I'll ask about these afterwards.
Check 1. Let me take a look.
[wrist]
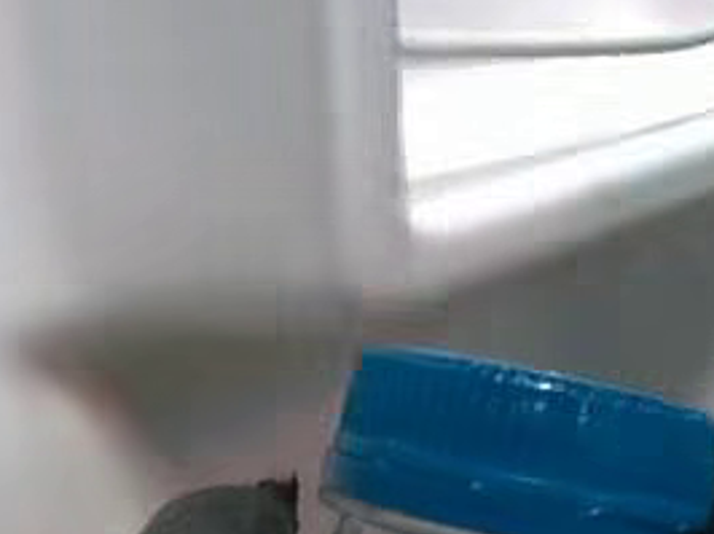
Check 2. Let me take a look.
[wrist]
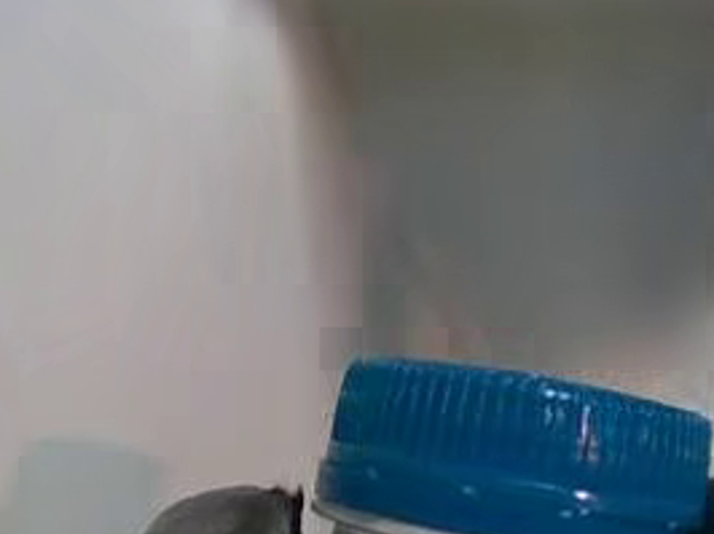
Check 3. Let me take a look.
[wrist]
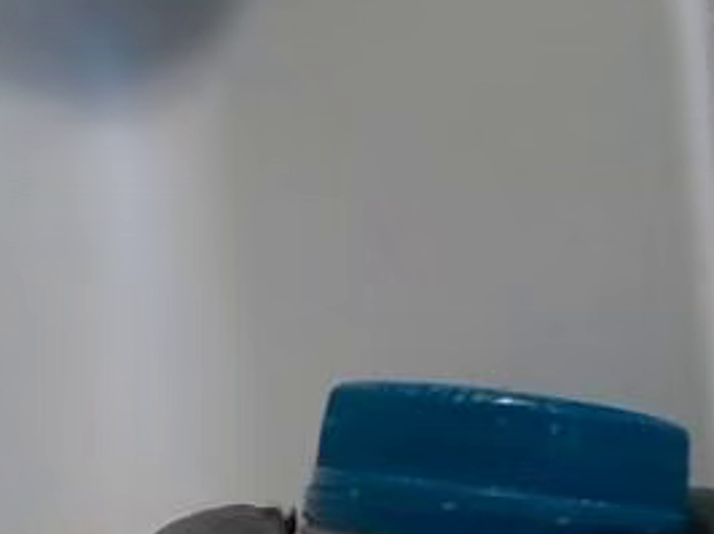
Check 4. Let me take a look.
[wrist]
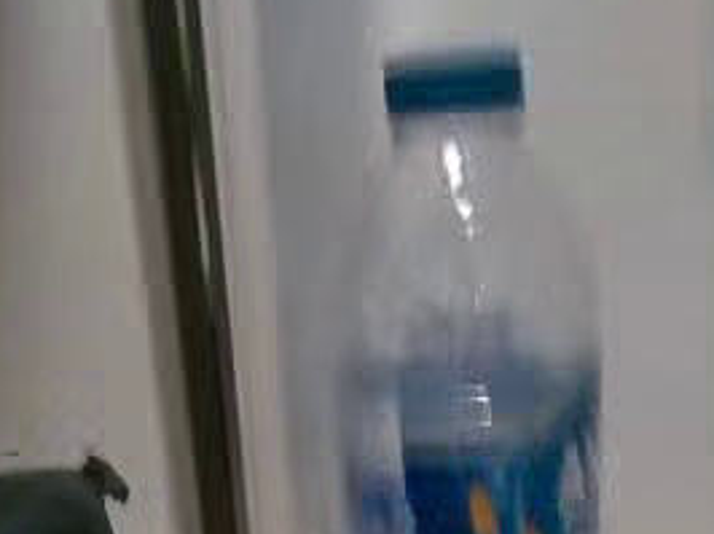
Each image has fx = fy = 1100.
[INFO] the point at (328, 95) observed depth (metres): 0.33
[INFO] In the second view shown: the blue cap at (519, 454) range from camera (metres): 0.08
